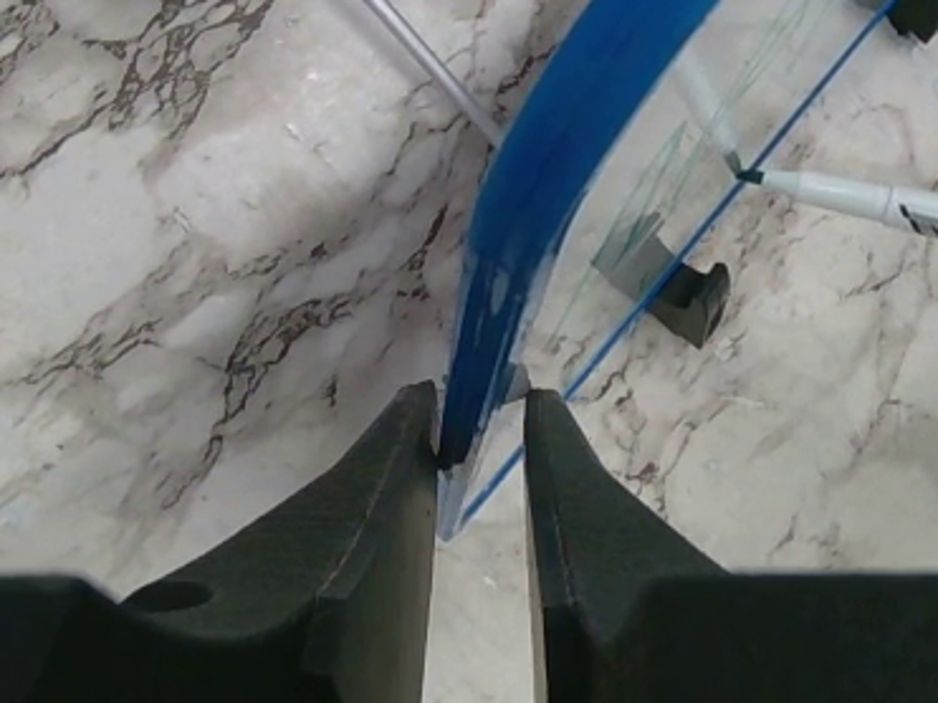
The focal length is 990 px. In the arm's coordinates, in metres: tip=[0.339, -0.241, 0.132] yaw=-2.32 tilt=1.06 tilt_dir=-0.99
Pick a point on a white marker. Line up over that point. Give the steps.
White marker: at (898, 203)
Going straight down, the gripper lands at: (325, 414)
Offset right in the image ≈ 0.113 m
Offset up in the image ≈ 0.048 m
Image right, in the arm's axes = (cos(yaw), sin(yaw)) = (cos(-2.32), sin(-2.32)) = (-0.681, -0.732)
Image up, in the arm's axes = (-sin(yaw), cos(yaw)) = (0.732, -0.681)
Move = offset right · image right + offset up · image up = 0.113 · (-0.681, -0.732) + 0.048 · (0.732, -0.681) = (-0.042, -0.115) m
Goal = tip + move = (0.339, -0.241) + (-0.042, -0.115) = (0.297, -0.356) m
Length of the move = √((-0.042)² + (-0.115)²) = 0.122 m
Lined up already (within 0.02 m)? 0.122 ≥ 0.02, so no
